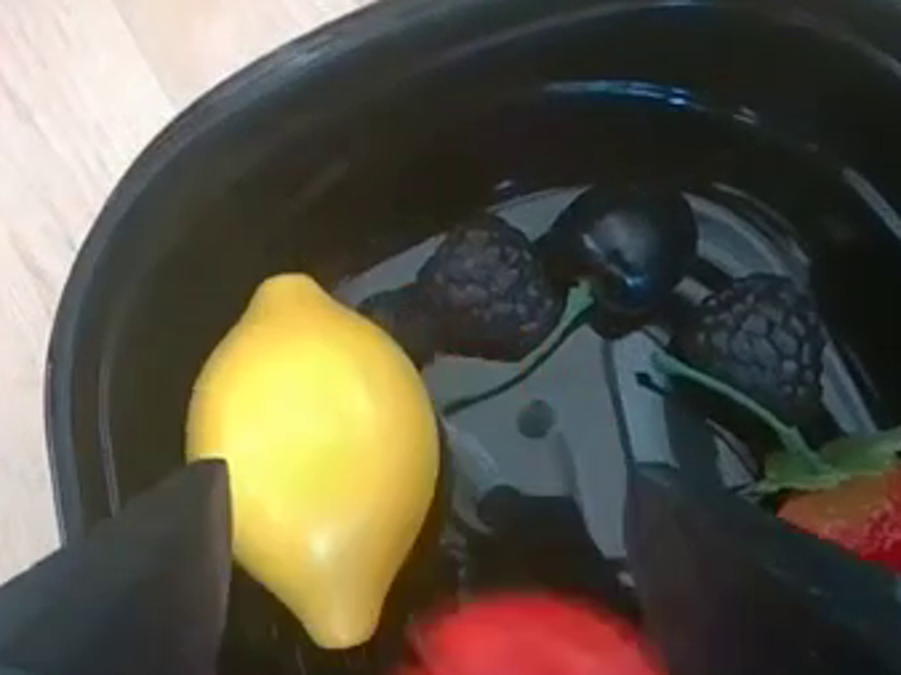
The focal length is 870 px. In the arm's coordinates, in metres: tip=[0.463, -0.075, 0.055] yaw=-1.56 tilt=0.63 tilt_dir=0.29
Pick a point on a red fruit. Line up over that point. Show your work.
Red fruit: at (867, 513)
Spot straight below the gripper: (464, 547)
Error right in the picture ~ 0.066 m
Error up in the picture ~ 0.004 m
Picture right, in the arm's axes = (cos(yaw), sin(yaw)) = (cos(-1.56), sin(-1.56)) = (0.011, -1.000)
Picture up, in the arm's axes = (-sin(yaw), cos(yaw)) = (1.000, 0.011)
Move = error right * picture right + error up * picture up = 0.066 * (0.011, -1.000) + 0.004 * (1.000, 0.011) = (0.005, -0.066) m
Goal = tip + move = (0.463, -0.075) + (0.005, -0.066) = (0.468, -0.141) m
Length of the move = sqrt(0.005**2 + (-0.066)**2) = 0.066 m
Already lined up (within 0.02 m)? 0.066 >= 0.02, so no
